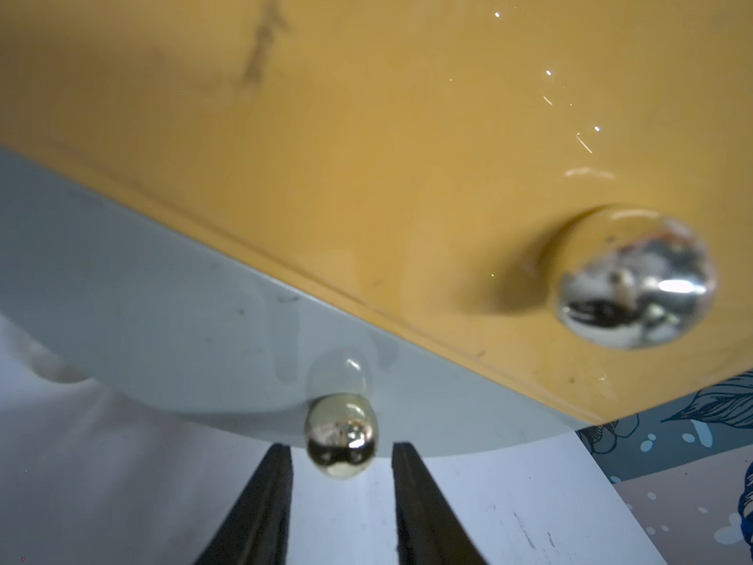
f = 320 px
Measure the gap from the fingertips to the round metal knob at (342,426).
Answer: 1.4 centimetres
